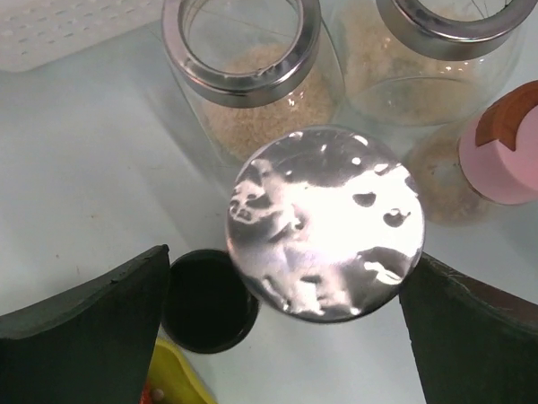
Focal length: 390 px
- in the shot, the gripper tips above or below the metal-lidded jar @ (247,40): below
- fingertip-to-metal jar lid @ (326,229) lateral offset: 0.5 inches right
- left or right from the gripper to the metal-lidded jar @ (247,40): left
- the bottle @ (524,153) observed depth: 5.9 inches
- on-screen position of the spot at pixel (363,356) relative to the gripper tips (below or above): below
